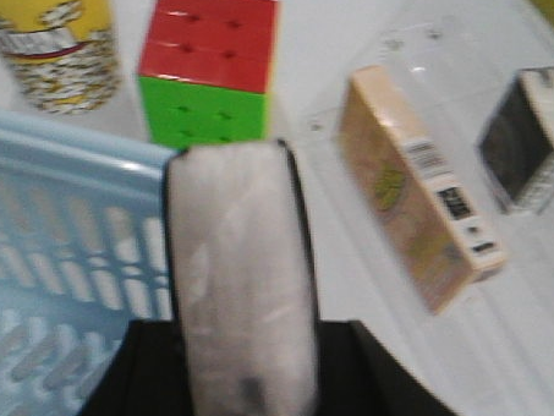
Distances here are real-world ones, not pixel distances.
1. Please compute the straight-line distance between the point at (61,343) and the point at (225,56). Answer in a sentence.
They're about 21.8 centimetres apart.
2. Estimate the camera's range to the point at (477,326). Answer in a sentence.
It's about 42.8 centimetres away.
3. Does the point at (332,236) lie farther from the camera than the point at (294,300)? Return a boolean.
True
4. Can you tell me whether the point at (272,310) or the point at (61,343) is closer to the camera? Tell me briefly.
Looks like the point at (272,310).
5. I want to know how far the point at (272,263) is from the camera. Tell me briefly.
Close to 9.2 centimetres.
